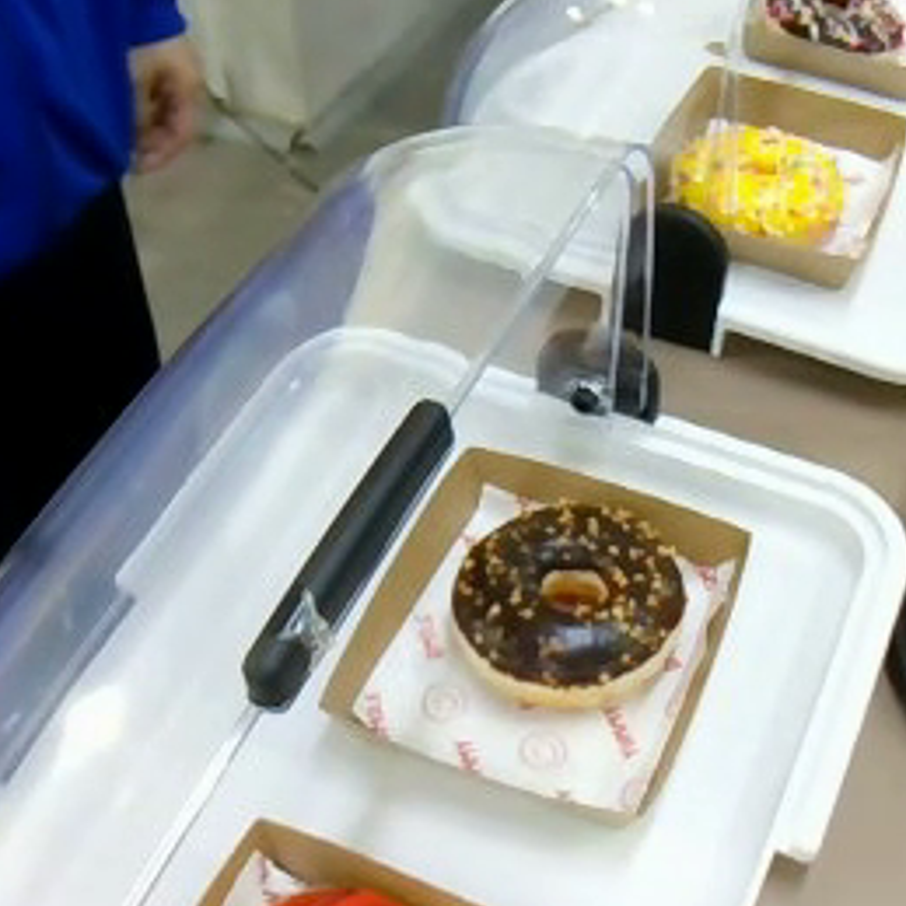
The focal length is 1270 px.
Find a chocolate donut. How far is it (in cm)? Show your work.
Pixel: (571, 592)
Edges: (453, 605), (683, 605)
Span in the image = 683 − 453 = 230 px
True span ≈ 9.2 cm
Distance = focal length × true span ÷ span in the image = 1270 × 9.2 ÷ 230 = 50.8 cm
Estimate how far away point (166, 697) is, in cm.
51.0
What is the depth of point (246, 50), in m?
1.828
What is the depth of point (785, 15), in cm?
75.6
